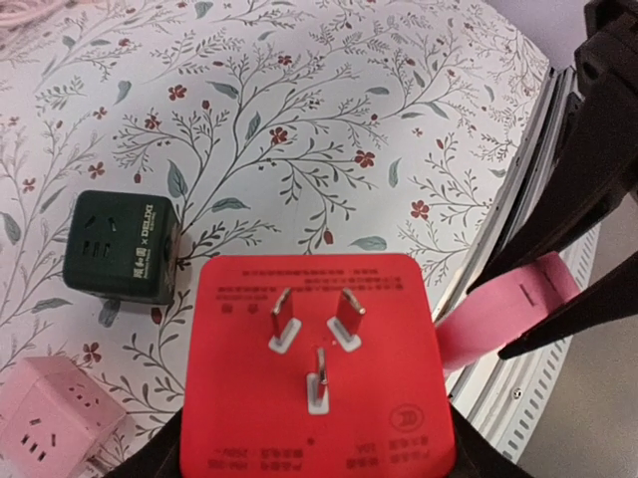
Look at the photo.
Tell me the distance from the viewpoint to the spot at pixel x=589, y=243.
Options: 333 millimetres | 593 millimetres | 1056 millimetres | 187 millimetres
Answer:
333 millimetres
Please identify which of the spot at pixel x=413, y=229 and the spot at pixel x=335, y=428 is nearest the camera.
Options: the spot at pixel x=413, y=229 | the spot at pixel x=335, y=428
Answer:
the spot at pixel x=335, y=428
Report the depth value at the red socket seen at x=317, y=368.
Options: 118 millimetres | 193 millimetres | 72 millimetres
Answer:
72 millimetres
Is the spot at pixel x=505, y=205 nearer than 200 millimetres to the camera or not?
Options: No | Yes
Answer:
No
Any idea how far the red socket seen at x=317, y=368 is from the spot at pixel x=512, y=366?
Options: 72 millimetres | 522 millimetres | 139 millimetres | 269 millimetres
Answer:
269 millimetres
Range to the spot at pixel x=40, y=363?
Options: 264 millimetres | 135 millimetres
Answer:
135 millimetres
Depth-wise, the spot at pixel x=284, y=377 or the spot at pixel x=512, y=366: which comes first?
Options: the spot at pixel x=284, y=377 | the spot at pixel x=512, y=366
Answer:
the spot at pixel x=284, y=377
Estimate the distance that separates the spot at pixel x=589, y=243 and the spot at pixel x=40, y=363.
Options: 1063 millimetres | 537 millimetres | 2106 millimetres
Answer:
537 millimetres
